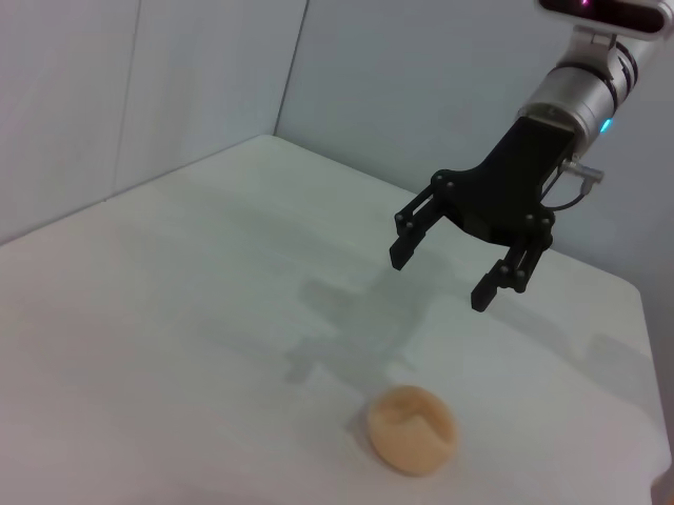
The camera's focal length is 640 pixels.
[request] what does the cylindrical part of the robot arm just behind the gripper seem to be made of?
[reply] silvery metal
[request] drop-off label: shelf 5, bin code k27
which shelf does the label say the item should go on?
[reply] the label says it should go on shelf 5.
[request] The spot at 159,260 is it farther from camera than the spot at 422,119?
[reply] no
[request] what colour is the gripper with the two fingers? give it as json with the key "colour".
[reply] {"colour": "black"}
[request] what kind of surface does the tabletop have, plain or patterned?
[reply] plain, no pattern
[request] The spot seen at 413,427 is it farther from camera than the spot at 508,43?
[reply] no
